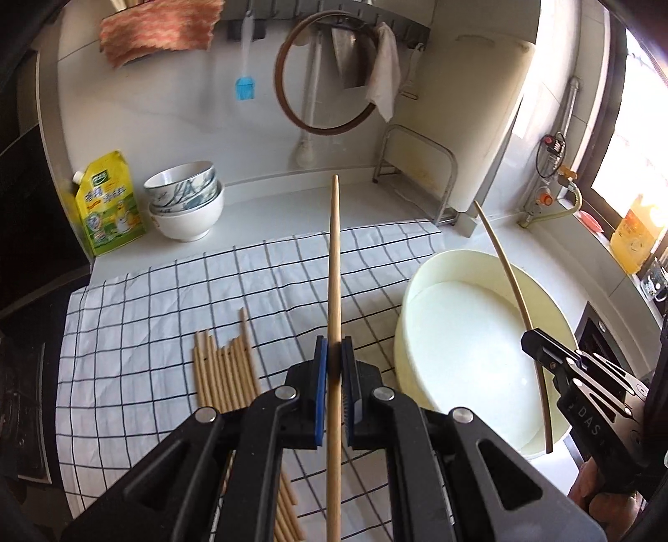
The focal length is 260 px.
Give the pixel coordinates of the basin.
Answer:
(422, 279)

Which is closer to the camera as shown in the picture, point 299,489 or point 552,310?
point 299,489

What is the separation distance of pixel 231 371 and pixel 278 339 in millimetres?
67

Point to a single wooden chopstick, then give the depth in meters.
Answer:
(335, 259), 0.156 meters

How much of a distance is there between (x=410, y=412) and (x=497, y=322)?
329mm

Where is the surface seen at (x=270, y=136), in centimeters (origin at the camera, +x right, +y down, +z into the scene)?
(-12.1, -27.5, 42.3)

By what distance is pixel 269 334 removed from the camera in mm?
290

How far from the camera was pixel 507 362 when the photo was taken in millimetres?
267

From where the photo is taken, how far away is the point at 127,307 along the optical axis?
0.274 meters

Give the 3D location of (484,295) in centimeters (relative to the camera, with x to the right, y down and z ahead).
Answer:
(23.2, 2.4, 34.4)

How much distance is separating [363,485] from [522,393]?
0.224m

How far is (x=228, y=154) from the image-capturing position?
40.8cm

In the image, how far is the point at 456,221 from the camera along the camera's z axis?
0.514 meters

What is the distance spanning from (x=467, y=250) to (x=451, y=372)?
6.69 inches

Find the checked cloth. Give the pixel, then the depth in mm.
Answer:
(138, 317), 270 mm

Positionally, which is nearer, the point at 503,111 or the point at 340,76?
the point at 503,111

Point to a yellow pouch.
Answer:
[107,204]

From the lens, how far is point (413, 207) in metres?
0.515

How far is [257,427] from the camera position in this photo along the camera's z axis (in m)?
0.058

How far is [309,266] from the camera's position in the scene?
37.2cm

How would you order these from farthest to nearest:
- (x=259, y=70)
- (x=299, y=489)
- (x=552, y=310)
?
1. (x=259, y=70)
2. (x=552, y=310)
3. (x=299, y=489)
